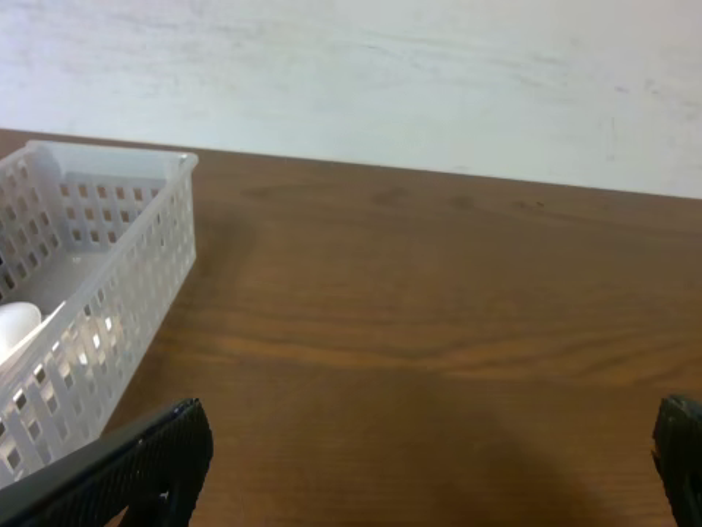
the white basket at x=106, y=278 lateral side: Left.
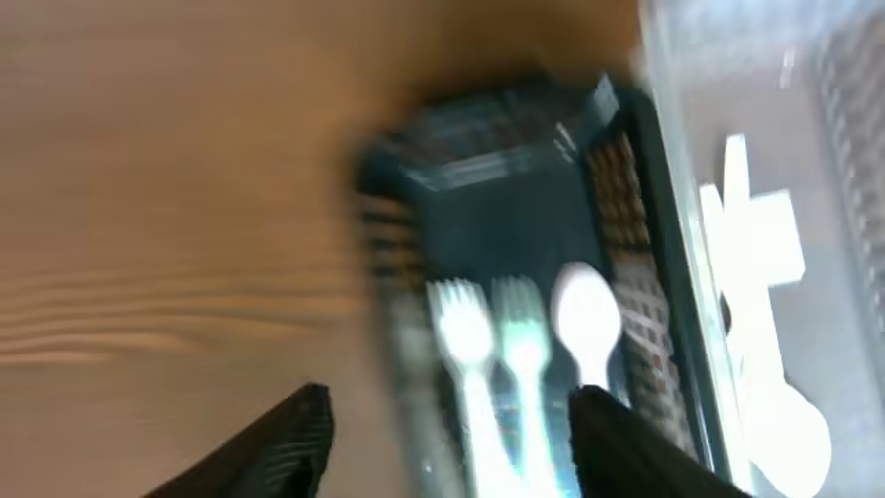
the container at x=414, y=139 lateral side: Left.
